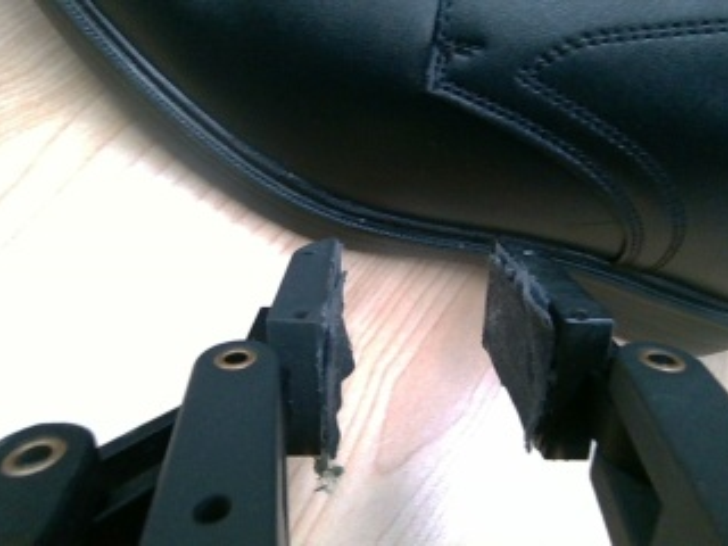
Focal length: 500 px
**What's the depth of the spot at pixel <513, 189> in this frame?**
0.127 metres

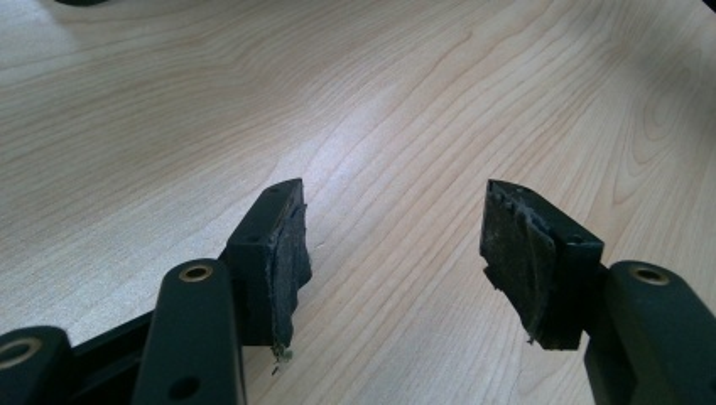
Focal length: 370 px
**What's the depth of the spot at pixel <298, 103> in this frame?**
0.159 metres

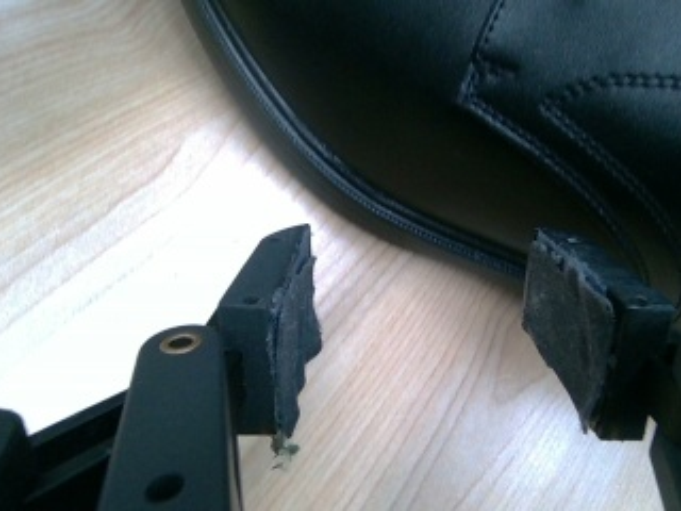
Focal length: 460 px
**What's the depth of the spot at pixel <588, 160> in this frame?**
0.103 metres

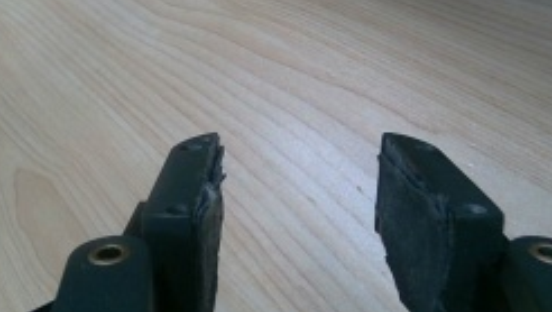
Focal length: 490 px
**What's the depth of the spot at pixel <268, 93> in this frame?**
0.211 metres

